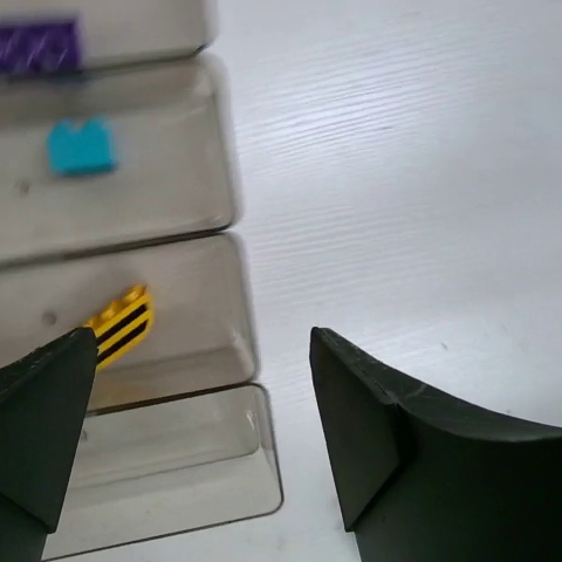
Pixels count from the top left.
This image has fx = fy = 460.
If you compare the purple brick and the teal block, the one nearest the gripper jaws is the teal block.
